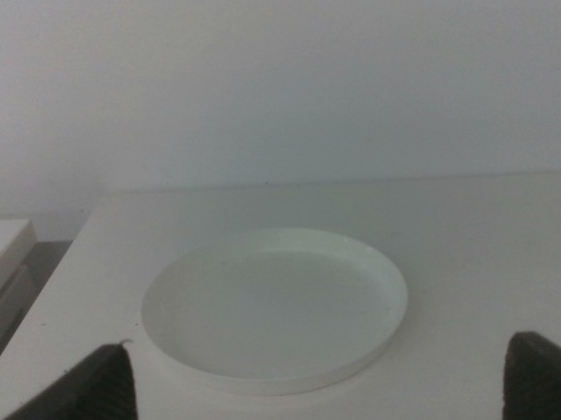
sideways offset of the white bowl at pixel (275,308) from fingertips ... left: 2.2 centimetres
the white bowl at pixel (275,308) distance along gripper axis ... 28.2 centimetres
